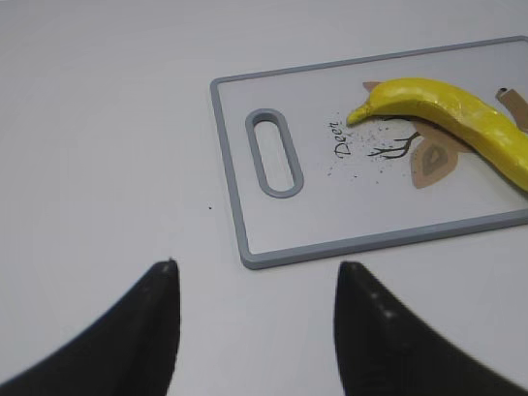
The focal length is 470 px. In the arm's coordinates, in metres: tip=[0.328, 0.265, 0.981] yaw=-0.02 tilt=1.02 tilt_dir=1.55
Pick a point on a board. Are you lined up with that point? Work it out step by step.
Board: pixel (324, 245)
Spot straight below the gripper: below the image
Gap right in the image ≈ 0.059 m
Gap up in the image ≈ 0.138 m
Image right, in the arm's axes = (cos(yaw), sin(yaw)) = (cos(-0.02), sin(-0.02)) = (1.000, -0.020)
Image up, in the arm's axes = (-sin(yaw), cos(yaw)) = (0.020, 1.000)
Move = gap right × image right + gap up × image up = 0.059 × (1.000, -0.020) + 0.138 × (0.020, 1.000) = (0.062, 0.137) m
Target = tip + move = (0.328, 0.265) + (0.062, 0.137) = (0.390, 0.402) m
Distance to move = √(0.062² + 0.137²) = 0.150 m
Lined up (within 0.02 m)? 0.150 ≥ 0.02, so no
